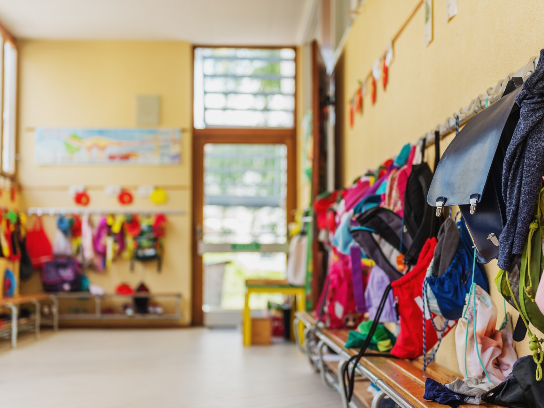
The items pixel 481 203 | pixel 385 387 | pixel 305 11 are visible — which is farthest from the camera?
pixel 305 11

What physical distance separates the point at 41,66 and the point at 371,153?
542 cm

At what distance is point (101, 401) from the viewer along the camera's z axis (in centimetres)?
372

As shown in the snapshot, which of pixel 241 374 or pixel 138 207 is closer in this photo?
pixel 241 374

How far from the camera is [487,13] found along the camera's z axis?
7.39ft

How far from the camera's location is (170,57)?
7.94 meters

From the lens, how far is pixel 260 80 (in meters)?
8.12

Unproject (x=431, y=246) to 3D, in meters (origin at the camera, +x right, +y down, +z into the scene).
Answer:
(0.66, 0.18, 2.41)

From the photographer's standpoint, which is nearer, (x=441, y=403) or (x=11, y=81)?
(x=441, y=403)

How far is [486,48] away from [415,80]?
0.93 m

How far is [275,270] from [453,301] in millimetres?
5797

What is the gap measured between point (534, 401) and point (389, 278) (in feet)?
4.43

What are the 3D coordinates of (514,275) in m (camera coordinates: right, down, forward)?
(0.62, 0.18, 1.49)

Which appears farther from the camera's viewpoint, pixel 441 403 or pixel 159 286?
pixel 159 286

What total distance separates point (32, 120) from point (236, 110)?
2.72 metres

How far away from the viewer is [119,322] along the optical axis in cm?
756

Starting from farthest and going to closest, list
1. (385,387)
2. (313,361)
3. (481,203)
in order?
(313,361), (385,387), (481,203)

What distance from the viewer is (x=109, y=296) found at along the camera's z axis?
742 cm

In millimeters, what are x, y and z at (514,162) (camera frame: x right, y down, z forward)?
(624, -108, 1501)

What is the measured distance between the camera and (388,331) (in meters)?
3.05

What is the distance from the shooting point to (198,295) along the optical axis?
7787mm

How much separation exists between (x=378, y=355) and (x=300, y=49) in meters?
6.06

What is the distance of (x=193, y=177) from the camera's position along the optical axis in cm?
795
